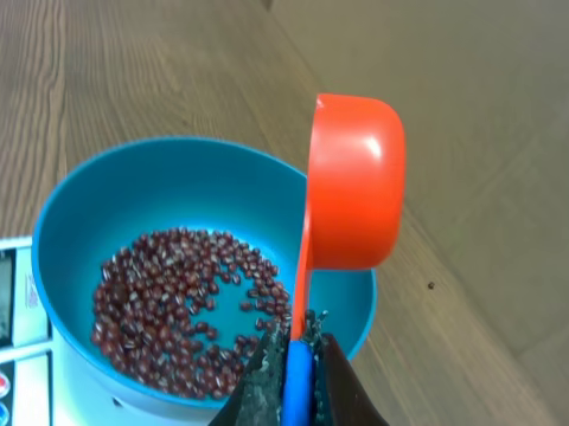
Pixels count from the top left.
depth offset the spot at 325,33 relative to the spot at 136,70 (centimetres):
16.7
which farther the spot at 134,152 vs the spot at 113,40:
spot at 113,40
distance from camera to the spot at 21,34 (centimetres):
45.2
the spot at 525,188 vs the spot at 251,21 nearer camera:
spot at 525,188
